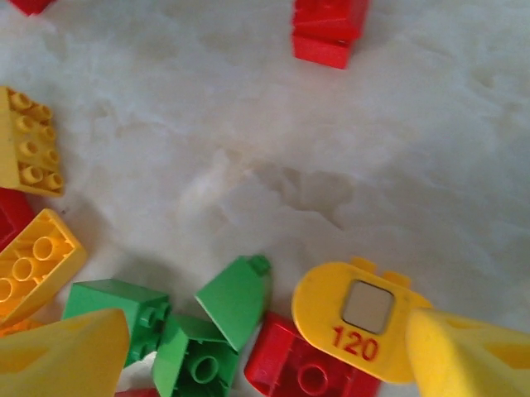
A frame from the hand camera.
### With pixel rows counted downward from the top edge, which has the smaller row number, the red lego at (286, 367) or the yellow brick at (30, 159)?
the yellow brick

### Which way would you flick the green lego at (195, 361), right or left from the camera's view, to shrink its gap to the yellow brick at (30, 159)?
left

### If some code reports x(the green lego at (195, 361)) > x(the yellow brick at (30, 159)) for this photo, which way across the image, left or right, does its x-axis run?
right

